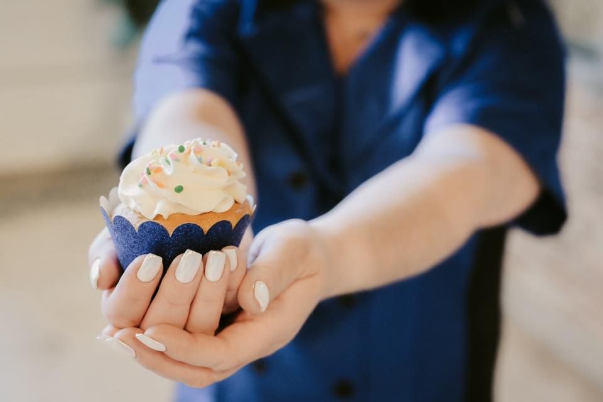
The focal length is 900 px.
Prompt: Roughly how far is the frosting swirl at x=184, y=179 from the scalloped cupcake liner at x=163, y=239 in the actual scene, in mm? Answer in a sentence.
Response: Measured in 3D, the distance from the frosting swirl at x=184, y=179 to the scalloped cupcake liner at x=163, y=239 is 29mm.

Prompt: What's the z-distance of the scalloped cupcake liner from the camera, in mm? Answer in a sentence.
Response: In camera coordinates, the scalloped cupcake liner has a depth of 419mm.

Prompt: Which one is closer to the lens, point x=184, y=109 or the frosting swirl, in this image? Answer in a sentence.
Response: Of point x=184, y=109 and the frosting swirl, the one in front from the camera's view is the frosting swirl.

Prompt: Tell me the distance from the viewpoint to the cupcake. In mm, please. Answer in a sentence.
Response: In camera coordinates, the cupcake has a depth of 419mm.

Prompt: Tell me the distance from the viewpoint to point x=477, y=268. In mm, please. Answer in a sentence.
Response: Point x=477, y=268 appears at a camera distance of 608mm.

Prompt: Tell me the distance between the camera and point x=315, y=71. In mm, please. Answer in a sentence.
Response: Seen from the camera, point x=315, y=71 lies at a depth of 562mm.

